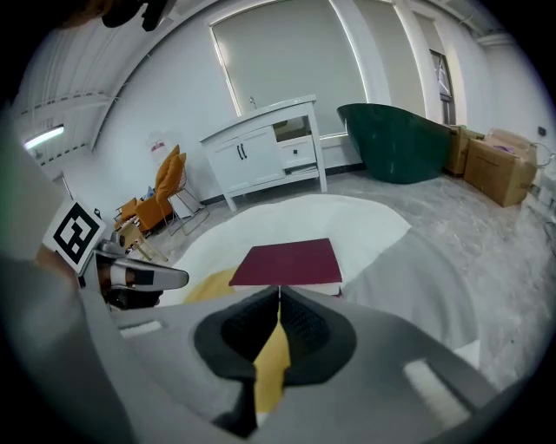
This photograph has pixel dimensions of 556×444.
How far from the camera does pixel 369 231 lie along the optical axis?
319 mm

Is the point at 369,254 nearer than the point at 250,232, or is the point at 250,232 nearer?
the point at 369,254

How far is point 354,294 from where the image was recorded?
21.9 cm

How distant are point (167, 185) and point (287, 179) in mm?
1118

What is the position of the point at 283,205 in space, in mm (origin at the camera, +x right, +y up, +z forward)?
(18, 88, 539)

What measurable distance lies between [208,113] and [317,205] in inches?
68.12

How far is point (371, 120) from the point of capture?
26.15 inches

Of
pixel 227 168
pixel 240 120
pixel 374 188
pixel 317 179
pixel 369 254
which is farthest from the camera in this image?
pixel 317 179

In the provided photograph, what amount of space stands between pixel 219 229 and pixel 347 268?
0.48 metres

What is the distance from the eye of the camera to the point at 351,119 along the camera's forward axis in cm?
78.4

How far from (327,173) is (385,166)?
0.65 metres

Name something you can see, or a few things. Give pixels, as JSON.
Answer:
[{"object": "tall blind-covered window", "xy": [286, 62]}]

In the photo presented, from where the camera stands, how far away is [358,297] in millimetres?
211

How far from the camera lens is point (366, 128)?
2.446 ft

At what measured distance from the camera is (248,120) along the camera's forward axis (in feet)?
2.69

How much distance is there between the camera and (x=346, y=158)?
1.29 metres

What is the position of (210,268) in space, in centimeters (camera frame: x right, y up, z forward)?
(-22.1, -13.5, 38.7)

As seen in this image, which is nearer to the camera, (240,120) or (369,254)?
(369,254)
